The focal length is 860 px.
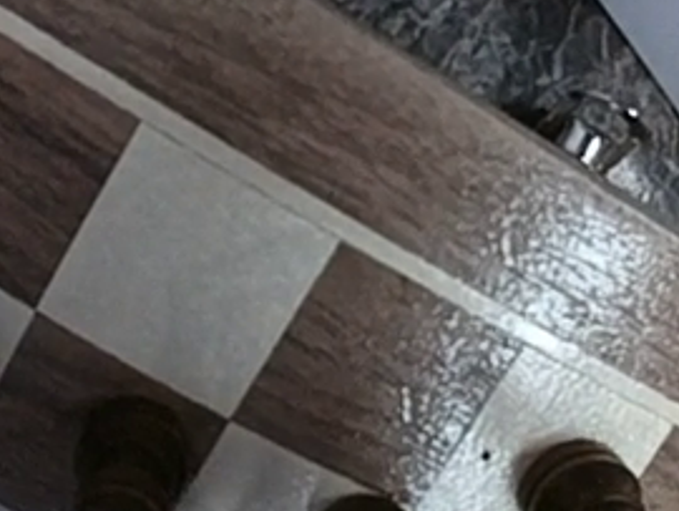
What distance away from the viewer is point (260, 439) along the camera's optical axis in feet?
0.39

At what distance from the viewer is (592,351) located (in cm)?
12.3

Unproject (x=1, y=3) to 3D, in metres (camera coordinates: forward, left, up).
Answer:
(0.104, 0.045, 0.032)

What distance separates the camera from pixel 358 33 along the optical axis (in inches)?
4.32

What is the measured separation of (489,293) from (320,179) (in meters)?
0.03

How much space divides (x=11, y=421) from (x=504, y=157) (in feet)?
0.26

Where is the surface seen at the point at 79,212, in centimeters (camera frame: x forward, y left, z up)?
(11.0, 3.4, 0.5)

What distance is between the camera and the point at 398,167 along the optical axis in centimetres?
11.4

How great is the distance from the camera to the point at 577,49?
0.454 feet

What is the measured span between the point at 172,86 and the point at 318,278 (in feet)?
0.10

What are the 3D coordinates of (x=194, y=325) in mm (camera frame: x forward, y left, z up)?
(115, 19, -10)

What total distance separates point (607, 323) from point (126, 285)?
0.224 feet

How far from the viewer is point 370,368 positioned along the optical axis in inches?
4.71

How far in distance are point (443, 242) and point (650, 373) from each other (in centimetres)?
3.9

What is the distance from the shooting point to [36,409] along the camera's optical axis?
0.12 m

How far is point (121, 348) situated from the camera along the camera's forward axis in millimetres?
115

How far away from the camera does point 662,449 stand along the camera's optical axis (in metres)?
0.13
